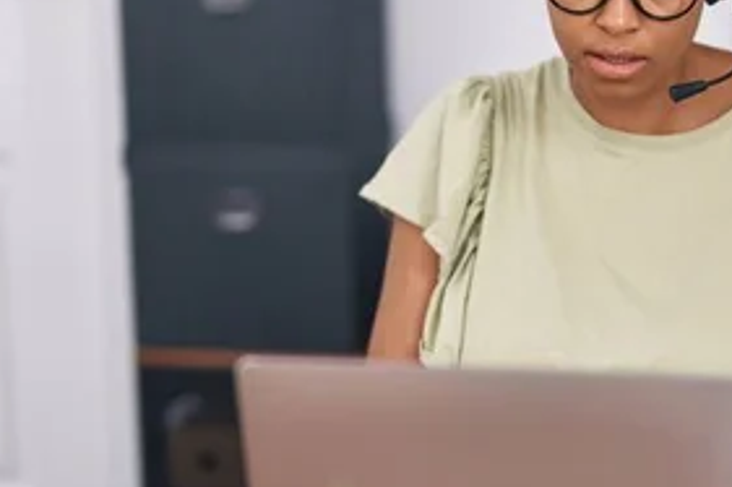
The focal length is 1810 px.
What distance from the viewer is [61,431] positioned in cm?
323

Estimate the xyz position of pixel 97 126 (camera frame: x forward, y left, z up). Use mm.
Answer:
(3099, 452, 198)

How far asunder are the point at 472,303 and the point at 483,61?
1385 millimetres

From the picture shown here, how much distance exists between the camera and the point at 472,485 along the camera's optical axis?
1041mm

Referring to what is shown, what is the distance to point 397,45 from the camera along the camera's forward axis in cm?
303

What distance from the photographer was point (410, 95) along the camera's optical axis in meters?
3.04

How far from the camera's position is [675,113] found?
169 centimetres

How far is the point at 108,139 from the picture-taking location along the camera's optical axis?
310cm

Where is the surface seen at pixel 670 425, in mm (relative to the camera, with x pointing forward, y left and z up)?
(1012, -171, -103)

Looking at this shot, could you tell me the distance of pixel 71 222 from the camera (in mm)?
3148

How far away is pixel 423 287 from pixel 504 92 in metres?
0.21

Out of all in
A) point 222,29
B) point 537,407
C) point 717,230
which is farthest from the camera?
point 222,29

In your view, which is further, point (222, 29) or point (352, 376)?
point (222, 29)

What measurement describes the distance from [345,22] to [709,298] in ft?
4.07

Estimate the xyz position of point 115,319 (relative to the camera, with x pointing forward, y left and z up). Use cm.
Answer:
(318, 43, -13)

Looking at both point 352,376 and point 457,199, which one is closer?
point 352,376

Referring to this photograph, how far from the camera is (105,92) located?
3.08m

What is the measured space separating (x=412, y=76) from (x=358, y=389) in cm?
203

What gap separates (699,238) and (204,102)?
4.29 ft

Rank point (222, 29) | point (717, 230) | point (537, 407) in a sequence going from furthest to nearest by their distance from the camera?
1. point (222, 29)
2. point (717, 230)
3. point (537, 407)

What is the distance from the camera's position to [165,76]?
9.24 feet

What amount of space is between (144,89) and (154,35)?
0.28 feet

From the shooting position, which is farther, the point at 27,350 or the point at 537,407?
the point at 27,350
